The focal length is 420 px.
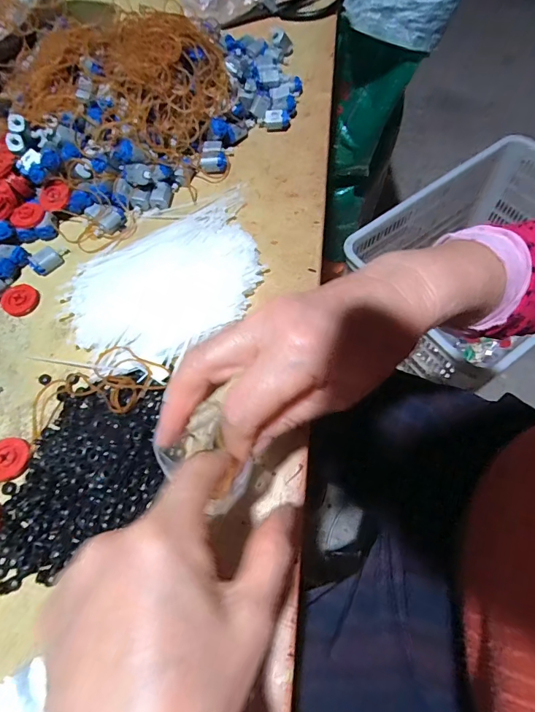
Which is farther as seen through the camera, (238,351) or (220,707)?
(238,351)

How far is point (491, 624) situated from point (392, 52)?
707mm

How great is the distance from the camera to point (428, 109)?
4.472 ft

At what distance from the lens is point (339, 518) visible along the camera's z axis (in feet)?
3.15

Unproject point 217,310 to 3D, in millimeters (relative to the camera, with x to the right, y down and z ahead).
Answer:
(-44, -40, 368)

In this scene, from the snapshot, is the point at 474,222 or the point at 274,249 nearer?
the point at 274,249

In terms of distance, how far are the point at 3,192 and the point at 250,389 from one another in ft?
1.28

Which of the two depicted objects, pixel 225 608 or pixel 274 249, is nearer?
pixel 225 608

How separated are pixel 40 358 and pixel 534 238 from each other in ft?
1.31

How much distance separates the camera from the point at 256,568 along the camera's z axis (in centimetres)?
18.3

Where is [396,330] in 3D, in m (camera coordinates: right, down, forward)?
(0.064, -0.013, 0.207)

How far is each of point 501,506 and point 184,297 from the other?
30.3cm

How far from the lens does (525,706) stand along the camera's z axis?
0.22m

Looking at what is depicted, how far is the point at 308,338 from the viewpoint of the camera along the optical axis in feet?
0.61

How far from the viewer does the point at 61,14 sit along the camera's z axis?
463 millimetres

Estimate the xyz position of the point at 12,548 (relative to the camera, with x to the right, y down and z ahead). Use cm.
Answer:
(-18.1, 13.7, 30.0)

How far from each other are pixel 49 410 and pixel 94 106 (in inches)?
12.15

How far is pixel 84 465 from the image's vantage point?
0.992ft

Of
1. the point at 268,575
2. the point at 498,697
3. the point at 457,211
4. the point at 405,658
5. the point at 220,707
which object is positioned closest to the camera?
the point at 220,707

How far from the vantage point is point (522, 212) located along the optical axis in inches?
44.90

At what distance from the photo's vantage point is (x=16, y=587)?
0.959 ft

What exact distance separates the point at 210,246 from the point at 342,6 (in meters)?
0.47

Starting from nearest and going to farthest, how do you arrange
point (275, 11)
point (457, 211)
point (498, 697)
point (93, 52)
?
point (498, 697)
point (93, 52)
point (275, 11)
point (457, 211)
